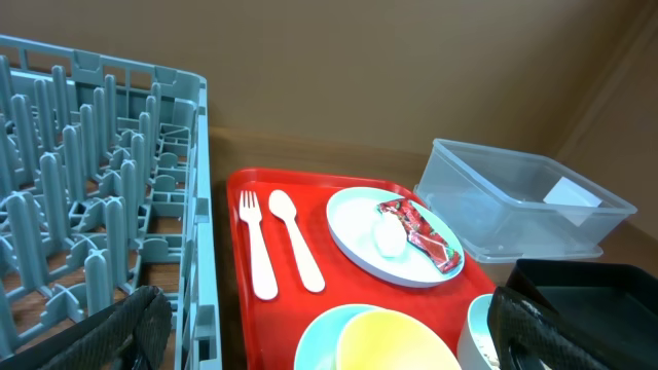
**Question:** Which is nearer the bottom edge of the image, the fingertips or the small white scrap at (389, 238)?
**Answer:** the fingertips

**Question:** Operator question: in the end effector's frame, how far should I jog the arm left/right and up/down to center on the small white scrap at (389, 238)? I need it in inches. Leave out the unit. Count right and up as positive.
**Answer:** (2.9, -6.6)

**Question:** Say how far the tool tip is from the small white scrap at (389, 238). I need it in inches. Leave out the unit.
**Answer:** 12.8

